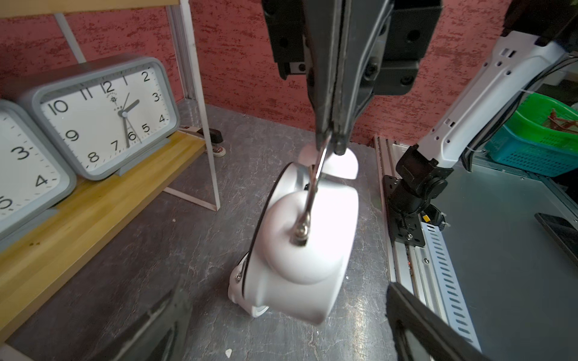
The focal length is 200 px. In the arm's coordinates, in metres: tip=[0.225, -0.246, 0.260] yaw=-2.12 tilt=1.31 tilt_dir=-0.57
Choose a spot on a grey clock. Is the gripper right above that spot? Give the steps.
Grey clock: pixel (101, 106)
Spot straight below the gripper: (287, 293)
Offset right in the picture ≈ -0.208 m
Offset up in the picture ≈ 0.183 m
Picture right, in the arm's axes = (cos(yaw), sin(yaw)) = (cos(-2.12), sin(-2.12)) = (-0.522, -0.853)
Picture up, in the arm's axes = (-sin(yaw), cos(yaw)) = (0.853, -0.522)
Move = offset right * picture right + offset up * picture up = -0.208 * (-0.522, -0.853) + 0.183 * (0.853, -0.522) = (0.265, 0.082) m
Goal = tip + move = (0.225, -0.246) + (0.265, 0.082) = (0.490, -0.164) m
Length of the move = sqrt(0.265^2 + 0.082^2) = 0.277 m
Lined up (within 0.02 m)? 0.277 >= 0.02, so no
